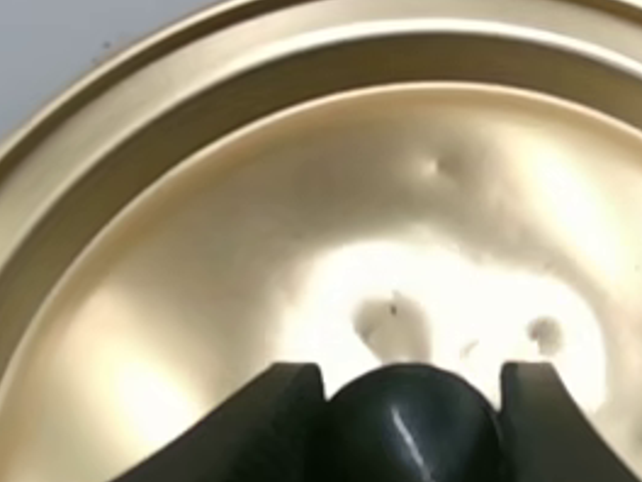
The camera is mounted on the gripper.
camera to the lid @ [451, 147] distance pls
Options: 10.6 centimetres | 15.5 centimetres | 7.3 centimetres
15.5 centimetres
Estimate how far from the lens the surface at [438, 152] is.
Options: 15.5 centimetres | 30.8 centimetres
15.5 centimetres
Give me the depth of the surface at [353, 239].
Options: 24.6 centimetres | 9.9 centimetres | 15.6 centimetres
15.6 centimetres
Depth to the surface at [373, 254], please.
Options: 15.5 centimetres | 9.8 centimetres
15.5 centimetres
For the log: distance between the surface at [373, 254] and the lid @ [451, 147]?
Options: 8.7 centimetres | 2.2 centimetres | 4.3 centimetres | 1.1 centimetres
2.2 centimetres
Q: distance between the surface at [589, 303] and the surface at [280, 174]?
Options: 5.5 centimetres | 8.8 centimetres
5.5 centimetres
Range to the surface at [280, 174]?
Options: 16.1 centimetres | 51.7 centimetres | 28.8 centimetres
16.1 centimetres
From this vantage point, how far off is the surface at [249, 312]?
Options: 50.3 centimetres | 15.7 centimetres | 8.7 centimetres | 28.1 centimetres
15.7 centimetres
